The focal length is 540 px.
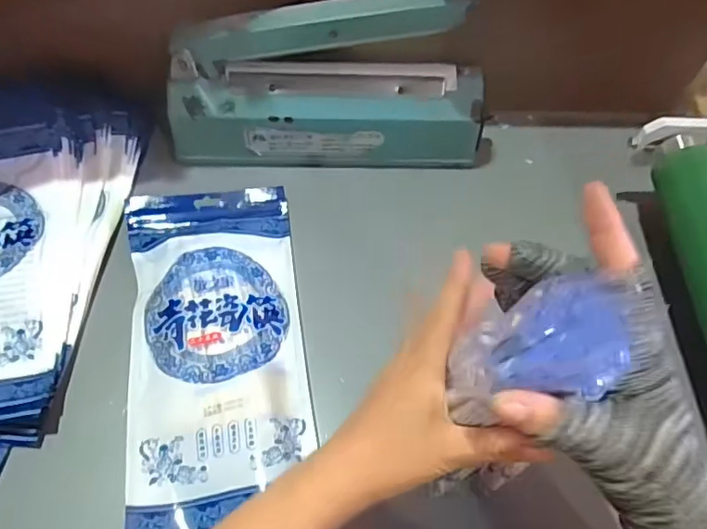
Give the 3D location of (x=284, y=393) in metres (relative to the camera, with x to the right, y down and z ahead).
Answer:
(-0.055, 0.103, 0.414)

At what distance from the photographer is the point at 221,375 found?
409 millimetres

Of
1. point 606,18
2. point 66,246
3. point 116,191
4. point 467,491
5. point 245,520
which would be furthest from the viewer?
point 606,18

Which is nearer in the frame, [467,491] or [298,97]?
[467,491]

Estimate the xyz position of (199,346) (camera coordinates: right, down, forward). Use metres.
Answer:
(-0.123, 0.067, 0.424)

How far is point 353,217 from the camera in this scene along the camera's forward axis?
23.47 inches

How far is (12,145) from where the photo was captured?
52.2 centimetres

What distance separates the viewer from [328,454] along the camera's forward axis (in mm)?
304

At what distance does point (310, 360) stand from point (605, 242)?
360 millimetres

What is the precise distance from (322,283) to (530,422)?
0.373 meters

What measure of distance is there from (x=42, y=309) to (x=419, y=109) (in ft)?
1.259

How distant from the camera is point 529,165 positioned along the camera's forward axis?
579 mm

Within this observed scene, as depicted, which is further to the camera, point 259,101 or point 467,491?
point 259,101

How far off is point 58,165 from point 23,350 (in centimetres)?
19.3

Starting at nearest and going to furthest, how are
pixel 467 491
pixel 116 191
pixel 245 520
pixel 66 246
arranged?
1. pixel 245 520
2. pixel 467 491
3. pixel 66 246
4. pixel 116 191

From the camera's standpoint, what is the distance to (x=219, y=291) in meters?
0.451

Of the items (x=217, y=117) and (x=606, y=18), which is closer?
(x=217, y=117)

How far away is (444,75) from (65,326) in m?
0.406

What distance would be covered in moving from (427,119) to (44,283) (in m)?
0.379

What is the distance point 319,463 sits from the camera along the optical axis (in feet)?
0.983

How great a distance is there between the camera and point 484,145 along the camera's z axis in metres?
0.594

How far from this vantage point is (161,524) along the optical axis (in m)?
0.353

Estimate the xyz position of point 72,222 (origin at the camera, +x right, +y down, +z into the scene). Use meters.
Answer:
(-0.263, -0.037, 0.505)
